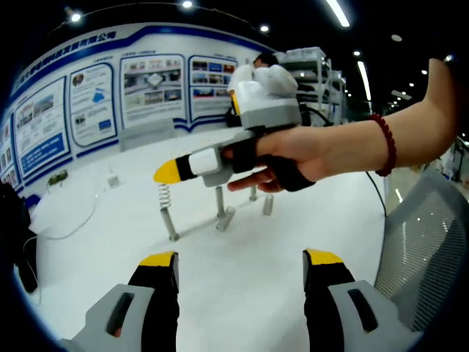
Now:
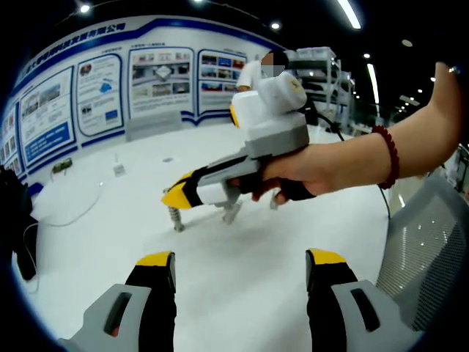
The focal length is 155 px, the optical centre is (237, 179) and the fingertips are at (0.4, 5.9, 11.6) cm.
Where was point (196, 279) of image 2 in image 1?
[195, 284]
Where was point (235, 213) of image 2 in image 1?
[229, 220]
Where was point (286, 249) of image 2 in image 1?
[283, 252]
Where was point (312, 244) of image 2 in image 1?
[309, 245]
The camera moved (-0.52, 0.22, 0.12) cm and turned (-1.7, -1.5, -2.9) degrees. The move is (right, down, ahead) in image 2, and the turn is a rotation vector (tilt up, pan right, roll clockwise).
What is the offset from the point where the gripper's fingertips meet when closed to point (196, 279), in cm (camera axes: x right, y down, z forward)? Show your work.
In image 1: (195, 284)
Lens distortion: too large to triangulate
Depth by eye: about 15.0 cm
Right of the camera: about -4.7 cm
Down from the camera: about 11.6 cm
From the fingertips = (right, down, depth) - fingertips = (-4.7, 11.6, 15.0) - (0.4, 5.9, 11.6) = (-5.1, 5.7, 3.4) cm
Would the fingertips close on that exact spot? no
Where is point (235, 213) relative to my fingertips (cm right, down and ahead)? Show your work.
In image 1: (229, 220)
Lens distortion: small
Without the rotation = (229, 220) rotated by (1.7, 1.5, 2.9) degrees = (231, 215)
Shift in x = 231 - 235 = -4 px, too small to triangulate
Depth by eye: about 26.0 cm
Right of the camera = (x - centre x) * depth / focal length = (235 - 237) * 26.0 / 155 = -0.3 cm
Down from the camera = (y - centre y) * depth / focal length = (213 - 179) * 26.0 / 155 = 5.7 cm
From the fingertips = (right, down, depth) - fingertips = (-0.3, 5.7, 26.0) - (0.4, 5.9, 11.6) = (-0.7, -0.2, 14.4) cm
Would the fingertips close on that exact spot? no
